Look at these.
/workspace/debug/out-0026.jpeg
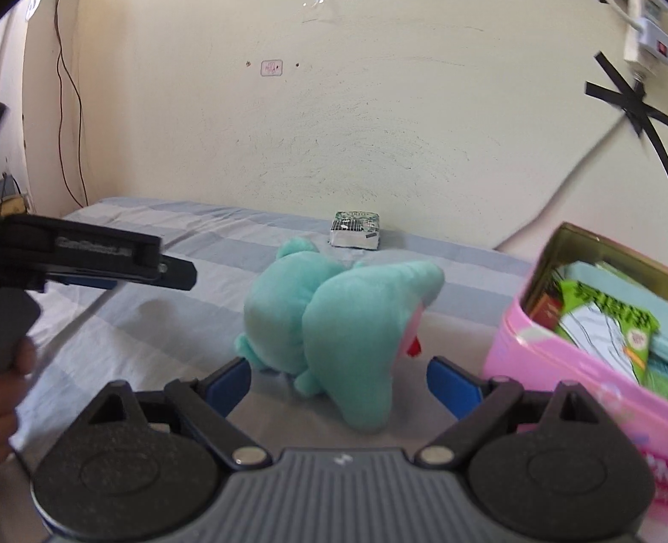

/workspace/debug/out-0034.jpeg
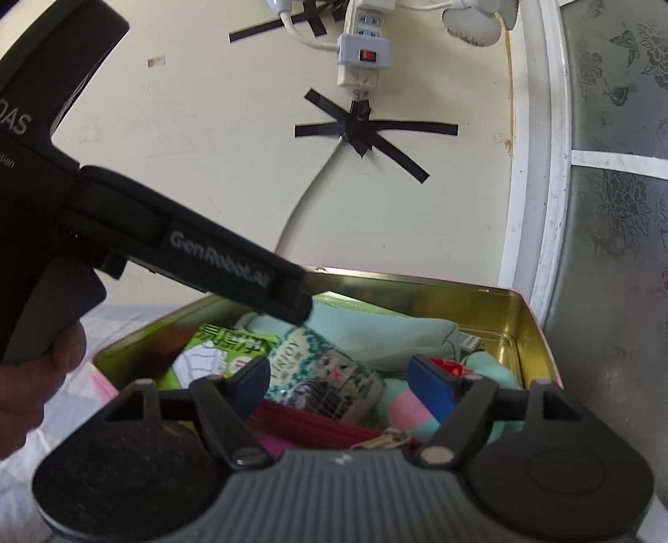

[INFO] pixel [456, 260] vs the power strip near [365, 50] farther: pixel [456, 260]
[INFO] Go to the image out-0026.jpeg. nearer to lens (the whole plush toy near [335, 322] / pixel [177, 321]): the whole plush toy near [335, 322]
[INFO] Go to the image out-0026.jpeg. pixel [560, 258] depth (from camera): 31.9 cm
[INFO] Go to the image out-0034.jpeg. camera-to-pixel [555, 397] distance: 6.9 cm
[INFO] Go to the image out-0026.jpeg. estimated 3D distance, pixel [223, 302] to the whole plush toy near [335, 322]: 13.6 cm
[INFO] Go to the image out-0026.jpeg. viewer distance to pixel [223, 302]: 23.3 cm
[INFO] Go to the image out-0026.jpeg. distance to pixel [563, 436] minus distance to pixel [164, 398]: -2.7 cm
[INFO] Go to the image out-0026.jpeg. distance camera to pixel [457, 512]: 3.7 cm
